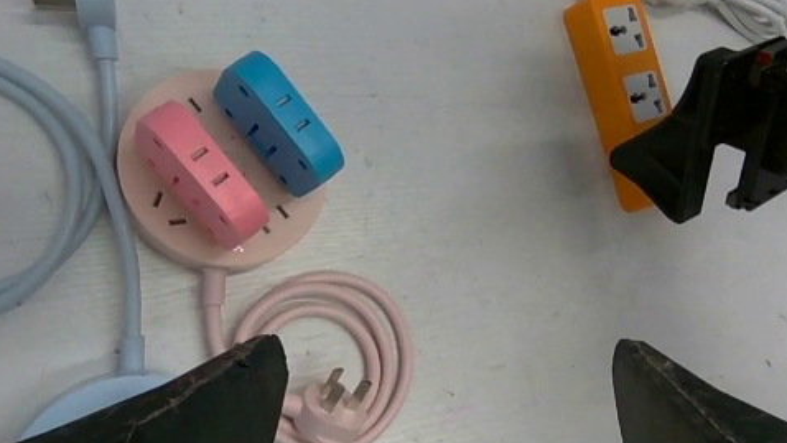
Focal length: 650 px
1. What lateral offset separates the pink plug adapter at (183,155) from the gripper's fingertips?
11.1 cm to the left.
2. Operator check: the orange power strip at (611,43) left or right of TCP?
Right.
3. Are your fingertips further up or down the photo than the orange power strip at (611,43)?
Down.
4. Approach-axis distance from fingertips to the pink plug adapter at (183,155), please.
Approximately 12.1 cm.
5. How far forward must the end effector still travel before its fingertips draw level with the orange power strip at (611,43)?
Approximately 33.9 cm.
